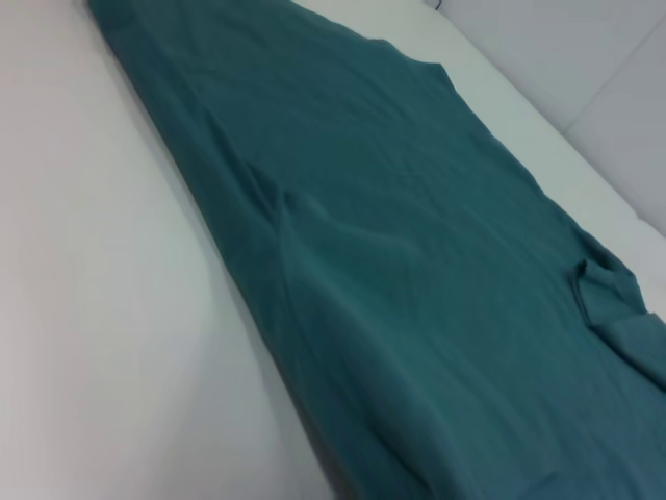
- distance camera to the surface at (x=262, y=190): 39.4 cm
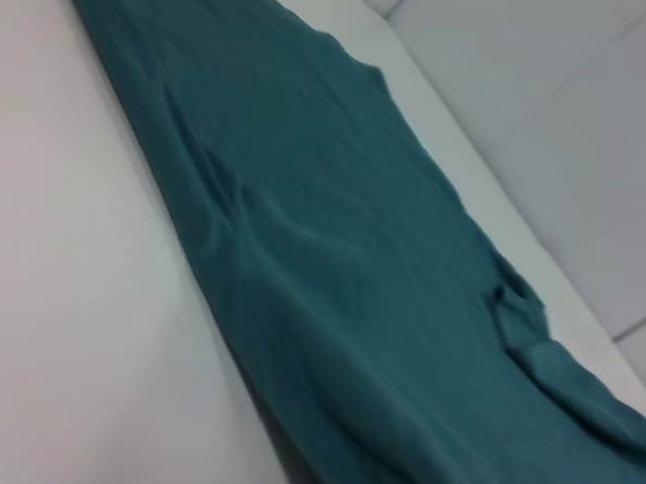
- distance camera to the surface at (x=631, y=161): 98.7 cm
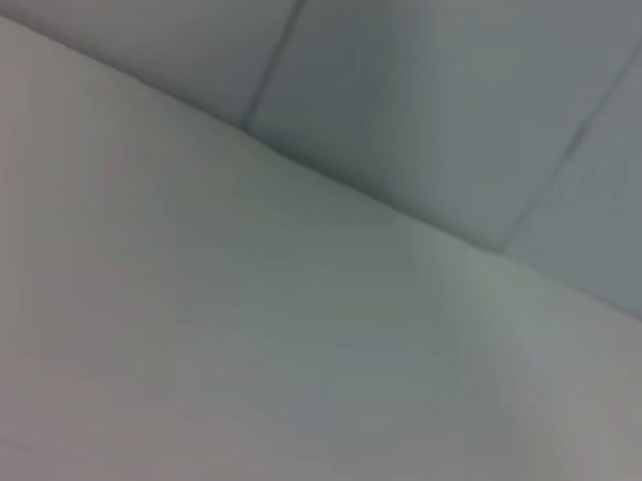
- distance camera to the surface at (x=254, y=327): 46.8 cm
